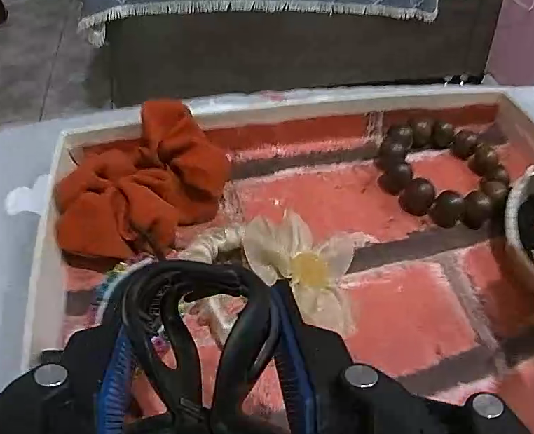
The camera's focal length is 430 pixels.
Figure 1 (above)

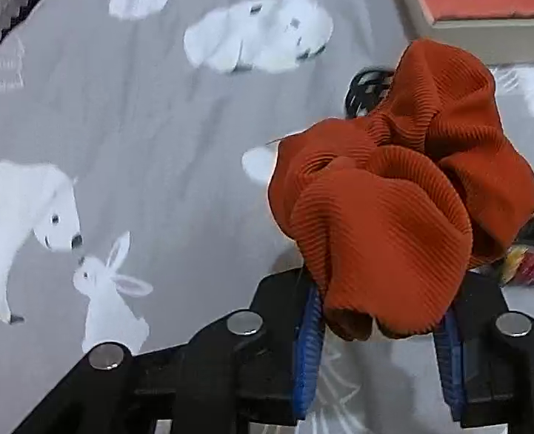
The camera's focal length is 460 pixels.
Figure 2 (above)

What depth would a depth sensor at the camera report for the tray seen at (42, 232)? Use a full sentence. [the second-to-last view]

Seen from the camera, the tray seen at (42, 232) lies at a depth of 18.8 centimetres.

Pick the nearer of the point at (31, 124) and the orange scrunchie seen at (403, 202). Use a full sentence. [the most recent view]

Between the point at (31, 124) and the orange scrunchie seen at (403, 202), the one more in the foreground is the orange scrunchie seen at (403, 202).

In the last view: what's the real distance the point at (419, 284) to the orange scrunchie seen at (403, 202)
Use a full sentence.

A straight line from the point at (419, 284) to the orange scrunchie seen at (403, 202) would be 1.6 centimetres long.

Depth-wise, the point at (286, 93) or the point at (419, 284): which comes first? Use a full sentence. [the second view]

In the depth comparison of the point at (286, 93) and the point at (419, 284), the closer one is the point at (419, 284).

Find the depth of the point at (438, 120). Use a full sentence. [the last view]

Seen from the camera, the point at (438, 120) lies at a depth of 10.7 centimetres.

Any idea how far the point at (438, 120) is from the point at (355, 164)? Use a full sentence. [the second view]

Going straight from the point at (438, 120) to the point at (355, 164) covers 2.5 centimetres.

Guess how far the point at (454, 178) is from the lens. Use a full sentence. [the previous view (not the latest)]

Along the camera's viewing axis, the point at (454, 178) is 27.2 centimetres out.

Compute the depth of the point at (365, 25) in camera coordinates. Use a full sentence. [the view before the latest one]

The point at (365, 25) has a depth from the camera of 147.8 centimetres.

